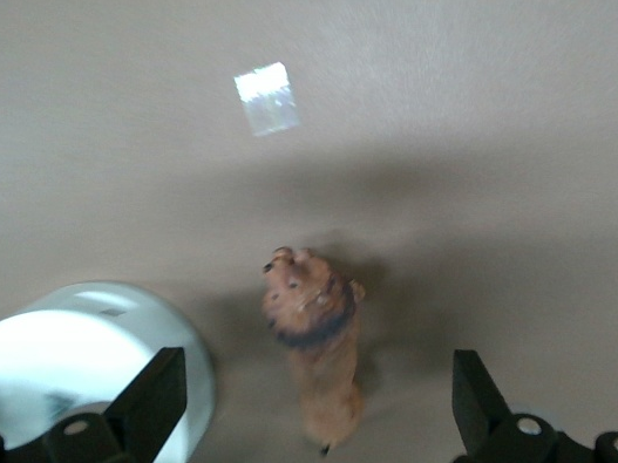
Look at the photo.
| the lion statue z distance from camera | 0.17 meters. |
